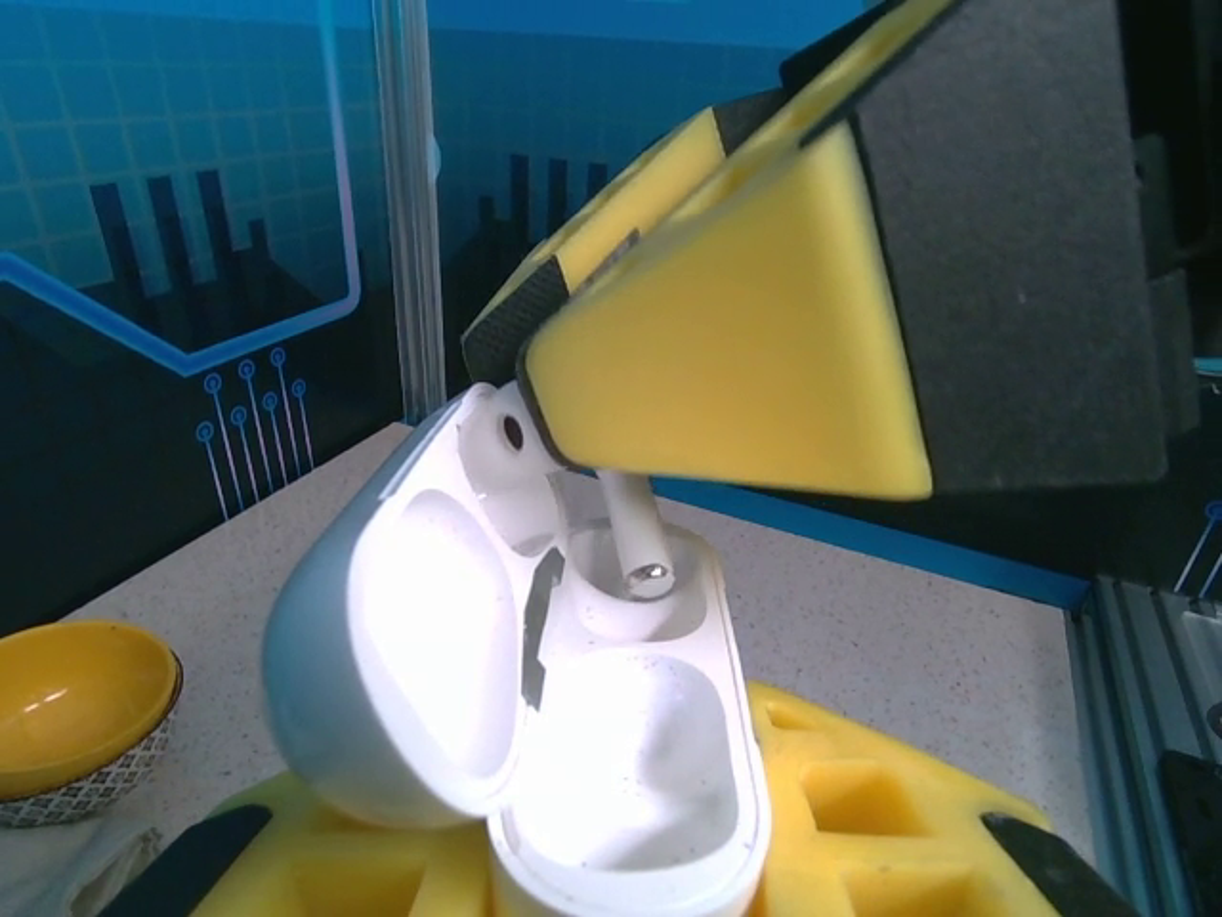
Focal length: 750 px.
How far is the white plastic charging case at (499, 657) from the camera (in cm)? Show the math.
Real span ≈ 4.0 cm
Edge pixels: (336, 523), (761, 872)
Span in pixels = sqrt((761 - 336)^2 + (872 - 523)^2) = 550 px
Distance = focal length * real span / span in pixels = 750 * 4.0 / 550 = 5.5 cm
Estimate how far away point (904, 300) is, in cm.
6.4
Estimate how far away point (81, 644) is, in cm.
43.8
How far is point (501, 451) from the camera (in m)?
0.08
